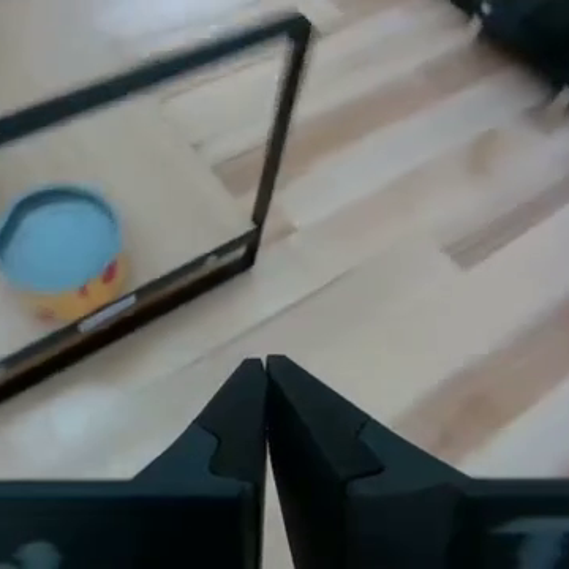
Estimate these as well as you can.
For a two-finger grasp, how wide is the can located at <57, 236>? [cm] Leave out the unit. 6.3
Looking at this photo, what's the depth of the can located at <57, 236>? [cm] Leave out the unit. 26.5
